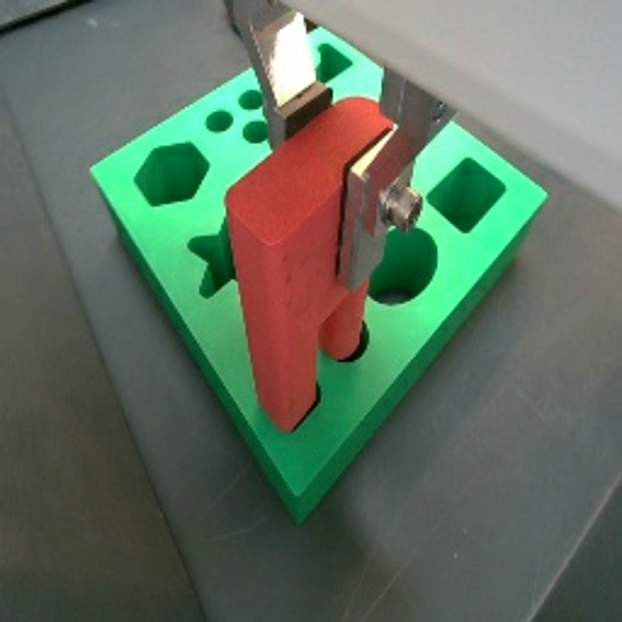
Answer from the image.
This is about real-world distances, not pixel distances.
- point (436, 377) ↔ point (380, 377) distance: 0.07 metres
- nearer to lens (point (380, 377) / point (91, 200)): Point (380, 377)
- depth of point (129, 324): 0.27 metres
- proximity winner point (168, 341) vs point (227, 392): Point (227, 392)
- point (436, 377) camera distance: 0.25 metres
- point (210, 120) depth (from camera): 0.30 metres
